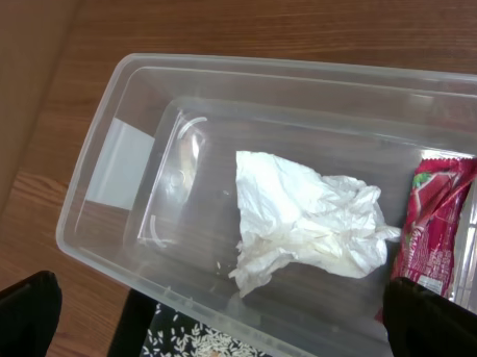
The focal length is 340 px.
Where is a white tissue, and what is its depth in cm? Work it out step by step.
Location: (311, 223)
Edges: (241, 223), (399, 233)
Apparent span = √((399 - 241)² + (233 - 223)²) = 158 px
Actual span ≈ 12.2 cm
Depth = focal length × actual span / apparent span = 340 × 12.2 / 158 = 26.3 cm
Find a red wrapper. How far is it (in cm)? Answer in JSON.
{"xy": [444, 178], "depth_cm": 25.3}
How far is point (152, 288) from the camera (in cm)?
24.8
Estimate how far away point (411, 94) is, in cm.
21.5
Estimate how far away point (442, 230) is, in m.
0.25
